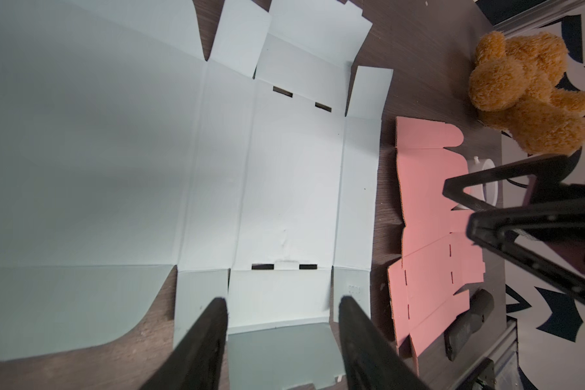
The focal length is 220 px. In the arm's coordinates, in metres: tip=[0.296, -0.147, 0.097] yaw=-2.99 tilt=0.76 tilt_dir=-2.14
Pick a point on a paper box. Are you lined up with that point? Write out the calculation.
Paper box: pixel (144, 159)
Where the gripper would land if it went straight down: (218, 265)
Offset right in the image ≈ -0.051 m
Offset up in the image ≈ 0.071 m
Image right, in the arm's axes = (cos(yaw), sin(yaw)) = (cos(-2.99), sin(-2.99)) = (-0.989, -0.151)
Image up, in the arm's axes = (-sin(yaw), cos(yaw)) = (0.151, -0.989)
Move = offset right × image right + offset up × image up = -0.051 × (-0.989, -0.151) + 0.071 × (0.151, -0.989) = (0.061, -0.063) m
Goal = tip + move = (0.296, -0.147) + (0.061, -0.063) = (0.357, -0.210) m
Length of the move = √(0.061² + (-0.063)²) = 0.088 m
Lined up (within 0.02 m)? 0.088 ≥ 0.02, so no
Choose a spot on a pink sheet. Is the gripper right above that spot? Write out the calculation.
Pink sheet: pixel (440, 263)
Where the gripper would land if it went straight down: (218, 265)
Offset right in the image ≈ 0.365 m
Offset up in the image ≈ -0.050 m
Image right, in the arm's axes = (cos(yaw), sin(yaw)) = (cos(-2.99), sin(-2.99)) = (-0.989, -0.151)
Image up, in the arm's axes = (-sin(yaw), cos(yaw)) = (0.151, -0.989)
Move = offset right × image right + offset up × image up = 0.365 × (-0.989, -0.151) + (-0.050) × (0.151, -0.989) = (-0.369, -0.006) m
Goal = tip + move = (0.296, -0.147) + (-0.369, -0.006) = (-0.073, -0.153) m
Length of the move = √((-0.369)² + (-0.006)²) = 0.369 m
Lined up (within 0.02 m)? 0.369 ≥ 0.02, so no
